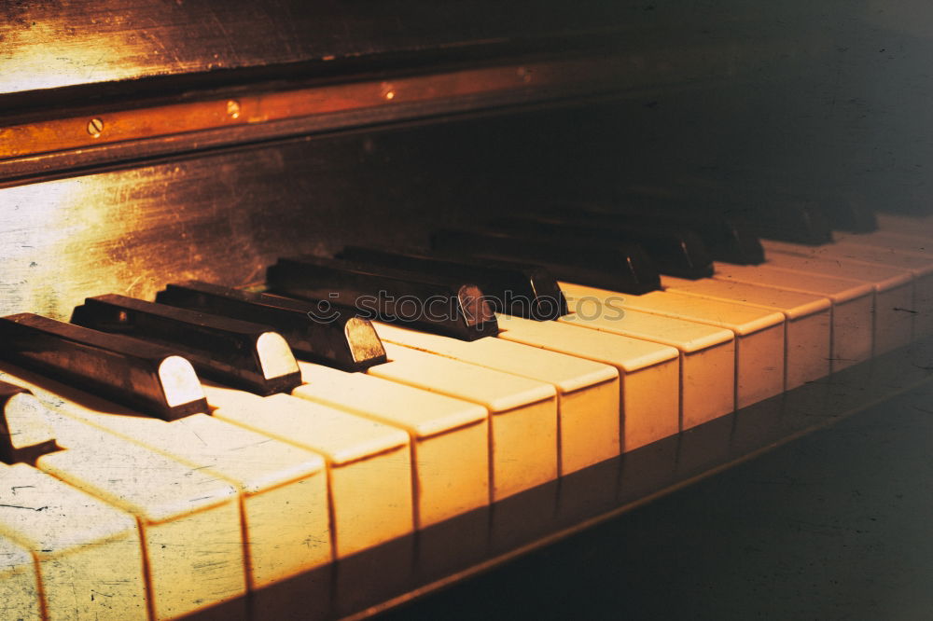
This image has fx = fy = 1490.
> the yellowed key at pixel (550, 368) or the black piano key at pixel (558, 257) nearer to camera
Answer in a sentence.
Depth-wise, of the yellowed key at pixel (550, 368) and the black piano key at pixel (558, 257), the nearer is the yellowed key.
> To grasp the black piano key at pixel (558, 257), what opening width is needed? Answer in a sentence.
The black piano key at pixel (558, 257) is approximately 1.1 cm in width.
